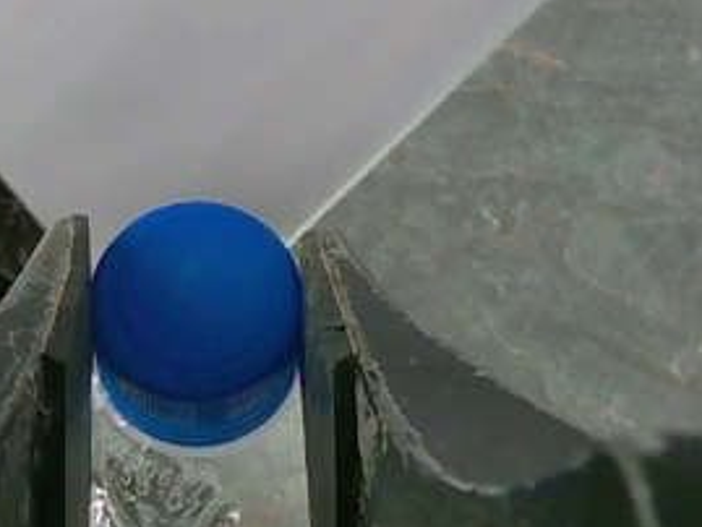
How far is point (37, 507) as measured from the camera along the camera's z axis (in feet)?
0.23

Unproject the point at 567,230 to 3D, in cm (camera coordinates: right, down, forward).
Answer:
(11.9, -2.0, 59.4)

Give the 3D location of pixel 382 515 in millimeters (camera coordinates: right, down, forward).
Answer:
(2, 16, 69)

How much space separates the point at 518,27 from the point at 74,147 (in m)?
0.34

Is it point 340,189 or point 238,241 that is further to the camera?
point 340,189

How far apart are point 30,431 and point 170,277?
0.172ft

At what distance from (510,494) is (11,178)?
0.75 meters

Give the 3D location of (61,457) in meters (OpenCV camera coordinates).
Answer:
(-0.023, 0.015, 0.082)

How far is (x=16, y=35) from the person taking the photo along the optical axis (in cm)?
68.9

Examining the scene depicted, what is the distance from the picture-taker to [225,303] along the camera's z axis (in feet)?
0.42

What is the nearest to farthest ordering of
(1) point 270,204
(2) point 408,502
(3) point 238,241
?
(2) point 408,502 → (3) point 238,241 → (1) point 270,204

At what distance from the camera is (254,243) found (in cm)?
13.4

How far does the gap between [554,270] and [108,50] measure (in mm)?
352

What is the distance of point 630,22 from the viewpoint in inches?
25.79

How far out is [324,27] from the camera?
30.08 inches

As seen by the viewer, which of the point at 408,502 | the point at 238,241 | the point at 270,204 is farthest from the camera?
the point at 270,204

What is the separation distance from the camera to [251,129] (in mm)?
789

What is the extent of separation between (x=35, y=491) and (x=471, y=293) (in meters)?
0.55

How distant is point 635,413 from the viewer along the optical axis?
504 millimetres

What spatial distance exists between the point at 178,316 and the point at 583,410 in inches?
16.58

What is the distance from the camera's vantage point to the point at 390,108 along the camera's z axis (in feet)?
2.69

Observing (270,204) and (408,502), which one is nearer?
(408,502)
